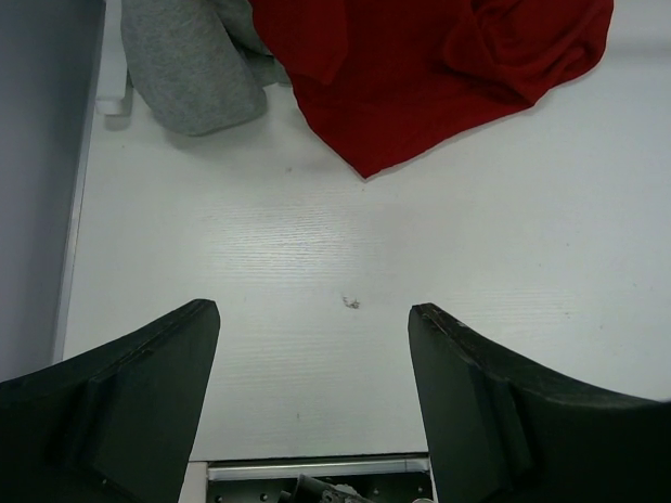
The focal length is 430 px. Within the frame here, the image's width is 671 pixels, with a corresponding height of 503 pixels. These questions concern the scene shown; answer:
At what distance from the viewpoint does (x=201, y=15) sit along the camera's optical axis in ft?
1.123

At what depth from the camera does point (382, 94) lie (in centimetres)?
47.2

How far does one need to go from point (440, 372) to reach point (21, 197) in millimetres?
458

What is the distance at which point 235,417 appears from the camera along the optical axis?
0.393m

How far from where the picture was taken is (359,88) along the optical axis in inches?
18.20

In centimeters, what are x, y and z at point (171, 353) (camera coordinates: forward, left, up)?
(10.6, 4.1, -2.6)

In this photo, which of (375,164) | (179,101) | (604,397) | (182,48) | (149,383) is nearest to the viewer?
(604,397)

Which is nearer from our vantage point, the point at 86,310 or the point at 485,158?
the point at 86,310

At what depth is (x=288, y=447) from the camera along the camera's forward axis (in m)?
0.387

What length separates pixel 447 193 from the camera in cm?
45.7

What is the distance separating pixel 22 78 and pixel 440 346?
0.505 meters

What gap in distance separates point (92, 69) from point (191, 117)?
0.207 metres

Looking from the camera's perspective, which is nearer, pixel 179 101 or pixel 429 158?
pixel 179 101

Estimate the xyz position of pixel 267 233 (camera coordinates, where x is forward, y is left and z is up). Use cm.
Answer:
(44.2, 7.1, 1.8)

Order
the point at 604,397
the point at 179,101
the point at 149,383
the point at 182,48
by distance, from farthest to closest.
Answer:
the point at 179,101 → the point at 182,48 → the point at 149,383 → the point at 604,397

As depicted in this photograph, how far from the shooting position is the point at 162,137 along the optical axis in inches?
18.51

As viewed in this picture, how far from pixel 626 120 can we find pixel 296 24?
39.0 centimetres

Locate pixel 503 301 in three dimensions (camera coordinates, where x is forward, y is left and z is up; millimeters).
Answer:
(427, -169, -51)

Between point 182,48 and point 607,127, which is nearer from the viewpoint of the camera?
point 182,48

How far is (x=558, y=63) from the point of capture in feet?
1.571

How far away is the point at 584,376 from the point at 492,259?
0.142 metres

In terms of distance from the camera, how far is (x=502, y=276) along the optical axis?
434 mm

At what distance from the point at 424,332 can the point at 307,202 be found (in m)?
0.339
